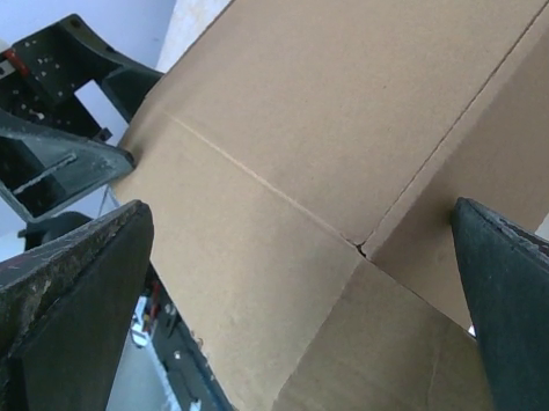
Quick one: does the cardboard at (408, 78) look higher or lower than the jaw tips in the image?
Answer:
higher
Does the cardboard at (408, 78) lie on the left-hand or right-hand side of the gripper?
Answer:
right
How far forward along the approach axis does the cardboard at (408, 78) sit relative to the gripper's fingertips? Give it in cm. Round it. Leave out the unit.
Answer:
5
